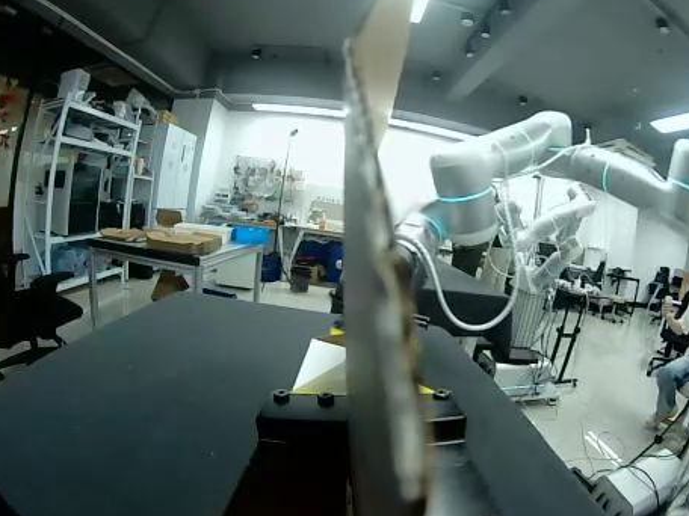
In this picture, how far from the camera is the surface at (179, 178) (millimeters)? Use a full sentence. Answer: The z-distance from the camera to the surface at (179, 178) is 3631 mm.
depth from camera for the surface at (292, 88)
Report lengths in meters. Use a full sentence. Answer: The distance between the lens and the surface at (292, 88) is 4.003 m.
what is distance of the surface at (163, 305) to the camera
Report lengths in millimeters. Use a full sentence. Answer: The surface at (163, 305) has a depth from the camera of 633 mm.
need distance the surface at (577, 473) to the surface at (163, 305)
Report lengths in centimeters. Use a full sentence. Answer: The estimated distance from the surface at (163, 305) to the surface at (577, 473) is 162.7 cm.
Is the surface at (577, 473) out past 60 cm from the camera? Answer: yes
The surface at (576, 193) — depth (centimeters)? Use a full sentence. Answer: In this image, the depth of the surface at (576, 193) is roughly 119.2 cm.
